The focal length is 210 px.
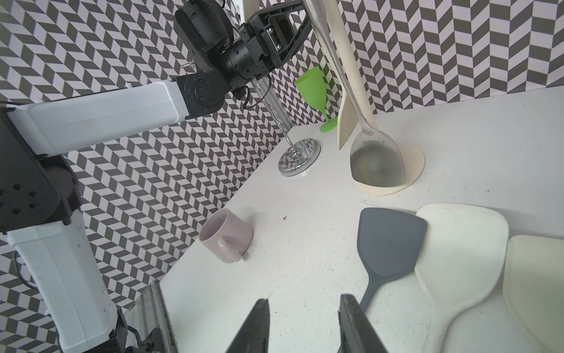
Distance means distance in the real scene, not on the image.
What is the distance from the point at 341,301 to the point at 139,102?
375 mm

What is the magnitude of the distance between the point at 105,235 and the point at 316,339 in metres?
0.626

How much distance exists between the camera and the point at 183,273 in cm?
55.9

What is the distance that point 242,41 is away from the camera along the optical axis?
0.323m

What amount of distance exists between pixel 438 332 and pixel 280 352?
0.200 meters

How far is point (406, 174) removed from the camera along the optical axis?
38.2cm

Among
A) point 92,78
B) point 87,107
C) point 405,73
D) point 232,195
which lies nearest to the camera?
point 87,107

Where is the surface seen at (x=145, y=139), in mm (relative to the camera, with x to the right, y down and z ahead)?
(-400, -100, 627)

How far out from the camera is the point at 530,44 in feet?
1.083

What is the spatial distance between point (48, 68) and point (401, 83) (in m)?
0.821

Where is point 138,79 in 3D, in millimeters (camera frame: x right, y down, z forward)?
(-401, -253, 606)

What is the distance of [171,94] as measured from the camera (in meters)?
0.343

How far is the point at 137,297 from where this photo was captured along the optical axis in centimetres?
63.7

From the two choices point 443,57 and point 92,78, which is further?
point 92,78

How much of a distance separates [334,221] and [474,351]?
0.782 ft

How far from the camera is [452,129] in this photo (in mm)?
402

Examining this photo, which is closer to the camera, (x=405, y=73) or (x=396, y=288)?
(x=396, y=288)

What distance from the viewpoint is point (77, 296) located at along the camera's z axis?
32.9 centimetres

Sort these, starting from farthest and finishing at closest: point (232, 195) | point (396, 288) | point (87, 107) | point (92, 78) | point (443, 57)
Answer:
point (232, 195), point (92, 78), point (443, 57), point (87, 107), point (396, 288)

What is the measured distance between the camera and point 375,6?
43.7 cm

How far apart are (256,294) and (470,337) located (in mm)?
304

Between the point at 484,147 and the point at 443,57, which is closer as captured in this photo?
the point at 484,147

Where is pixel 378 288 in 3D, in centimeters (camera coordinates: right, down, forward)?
(13.1, 14.2, 27.2)
